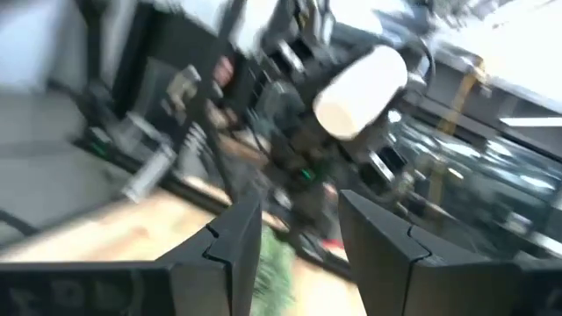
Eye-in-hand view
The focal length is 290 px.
Where along the depth axis is the surface at (467,175), counting from the camera?
Answer:
approx. 4.03m
Depth of the surface at (432,154) from the viewer?
Answer:
approx. 4.10m
the camera and the surface at (320,284) less than 0.9m apart?
Answer:
yes
Depth estimate for the surface at (556,107), please.
Answer:
approx. 3.69m
In this picture, how far from the camera is the surface at (450,141)?
Answer:
approx. 4.06m
Let me know the depth of the surface at (529,88).
Answer:
approx. 3.57m
